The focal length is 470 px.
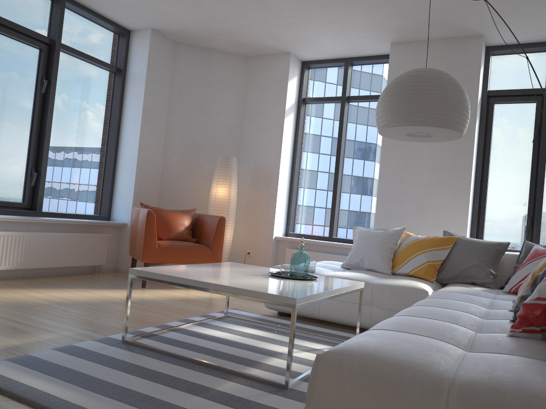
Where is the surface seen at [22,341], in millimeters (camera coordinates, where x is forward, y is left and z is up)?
(2639, 1397, -763)

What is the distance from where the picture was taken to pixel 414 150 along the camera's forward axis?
17.4ft

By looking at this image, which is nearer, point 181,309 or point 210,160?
point 181,309

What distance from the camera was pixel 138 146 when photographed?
5736 millimetres

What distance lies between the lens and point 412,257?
4.03 meters

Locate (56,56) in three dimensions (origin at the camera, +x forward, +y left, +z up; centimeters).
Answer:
(505, 231, 158)

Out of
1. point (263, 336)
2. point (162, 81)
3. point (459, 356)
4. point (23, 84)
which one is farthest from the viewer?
point (162, 81)

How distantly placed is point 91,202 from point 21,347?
3427 millimetres

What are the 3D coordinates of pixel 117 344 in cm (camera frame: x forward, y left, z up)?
(270, 89, -80)

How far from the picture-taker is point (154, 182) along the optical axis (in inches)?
237

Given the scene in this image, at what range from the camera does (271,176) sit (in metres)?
6.15

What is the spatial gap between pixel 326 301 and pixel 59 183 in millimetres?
3406

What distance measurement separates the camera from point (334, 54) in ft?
19.9

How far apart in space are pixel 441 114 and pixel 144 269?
1997mm

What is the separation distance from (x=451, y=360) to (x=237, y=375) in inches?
47.9

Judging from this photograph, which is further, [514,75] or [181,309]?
[514,75]

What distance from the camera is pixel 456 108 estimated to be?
113 inches

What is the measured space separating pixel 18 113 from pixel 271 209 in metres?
3.05

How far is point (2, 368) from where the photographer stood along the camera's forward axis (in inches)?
85.0

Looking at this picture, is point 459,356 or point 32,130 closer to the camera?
point 459,356

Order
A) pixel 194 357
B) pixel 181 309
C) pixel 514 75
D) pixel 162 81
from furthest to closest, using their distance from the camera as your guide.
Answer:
1. pixel 162 81
2. pixel 514 75
3. pixel 181 309
4. pixel 194 357

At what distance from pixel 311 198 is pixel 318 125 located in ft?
3.26

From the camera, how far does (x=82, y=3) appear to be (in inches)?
207
